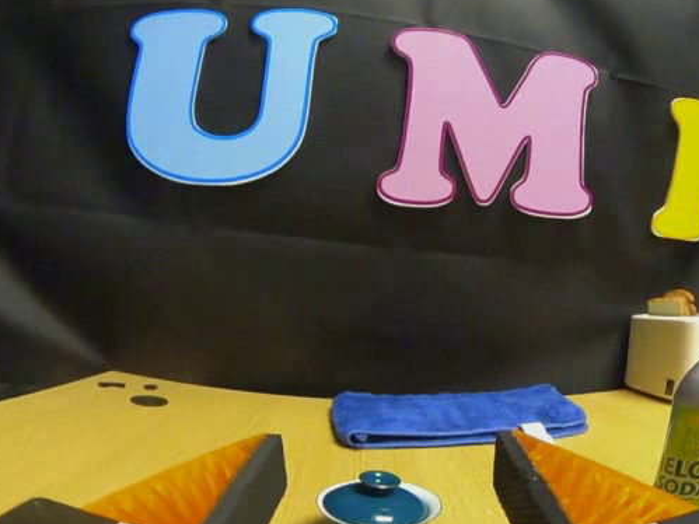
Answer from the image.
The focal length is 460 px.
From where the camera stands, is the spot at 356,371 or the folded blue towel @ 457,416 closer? folded blue towel @ 457,416
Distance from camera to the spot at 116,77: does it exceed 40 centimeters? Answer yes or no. yes
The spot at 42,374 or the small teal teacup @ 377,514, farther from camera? spot at 42,374
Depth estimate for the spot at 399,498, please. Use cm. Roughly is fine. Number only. 24
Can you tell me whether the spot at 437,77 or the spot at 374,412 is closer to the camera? spot at 374,412
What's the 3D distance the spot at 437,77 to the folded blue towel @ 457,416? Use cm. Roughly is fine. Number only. 56
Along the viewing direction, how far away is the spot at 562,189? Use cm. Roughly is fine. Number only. 68
